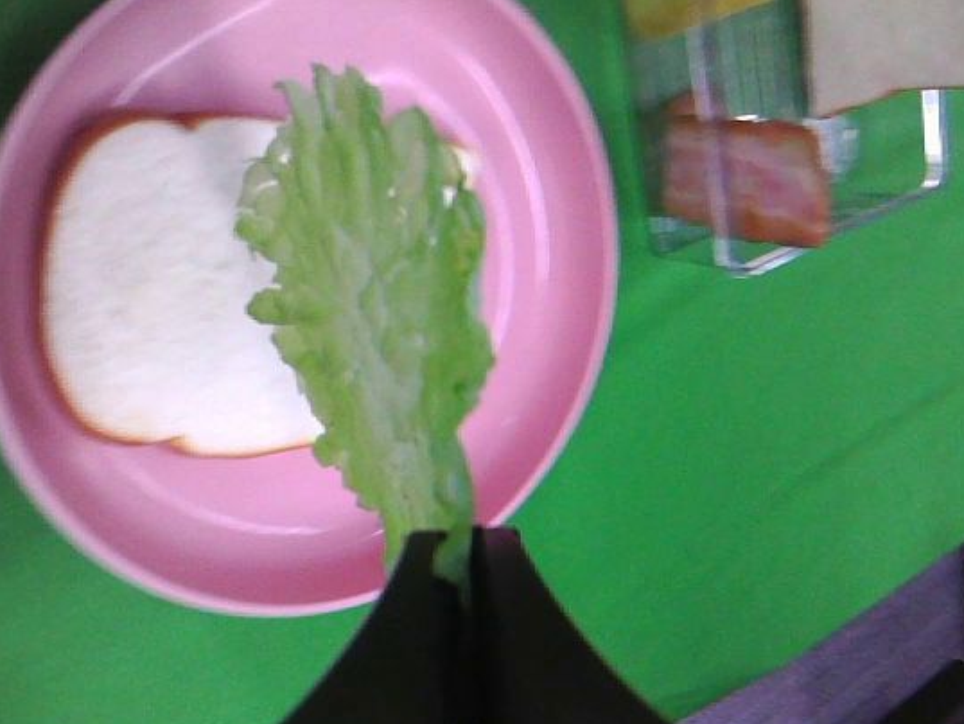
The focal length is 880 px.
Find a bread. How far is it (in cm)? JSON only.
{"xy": [153, 309], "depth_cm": 25.3}
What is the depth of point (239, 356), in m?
0.267
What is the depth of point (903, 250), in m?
0.465
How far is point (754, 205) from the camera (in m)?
0.318
